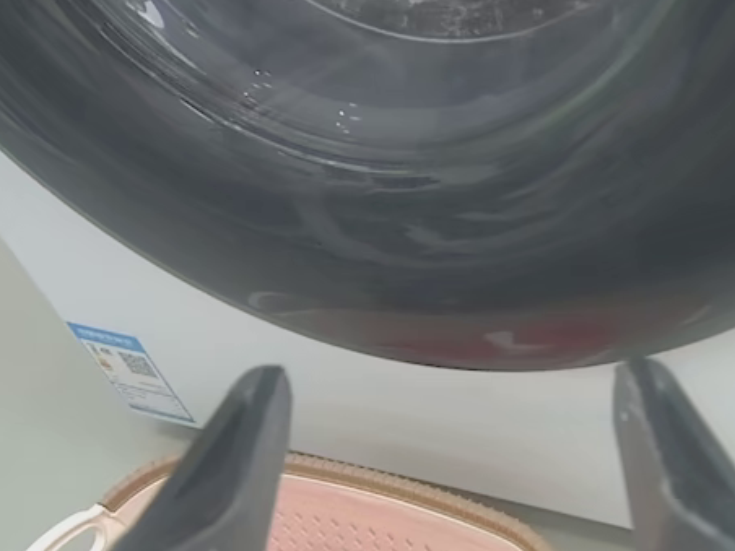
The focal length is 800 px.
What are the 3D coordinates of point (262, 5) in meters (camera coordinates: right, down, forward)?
(-0.044, -0.113, 0.347)

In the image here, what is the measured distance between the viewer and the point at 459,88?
32.8 cm

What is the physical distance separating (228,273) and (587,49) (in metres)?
0.189

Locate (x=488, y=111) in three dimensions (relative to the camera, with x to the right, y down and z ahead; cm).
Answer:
(4.8, -6.5, 31.9)

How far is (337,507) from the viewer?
455mm

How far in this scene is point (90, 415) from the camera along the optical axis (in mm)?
688

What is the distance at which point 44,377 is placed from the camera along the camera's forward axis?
28.69 inches

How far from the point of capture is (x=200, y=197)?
0.360 m

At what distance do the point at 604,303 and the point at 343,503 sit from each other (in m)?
0.215

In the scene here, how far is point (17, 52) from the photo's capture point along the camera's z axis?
0.339 metres

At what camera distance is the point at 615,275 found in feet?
0.971

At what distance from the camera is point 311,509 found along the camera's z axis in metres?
0.465

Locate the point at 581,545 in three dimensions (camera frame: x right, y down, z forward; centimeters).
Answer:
(14.2, 18.0, 51.4)

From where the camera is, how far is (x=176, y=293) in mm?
482
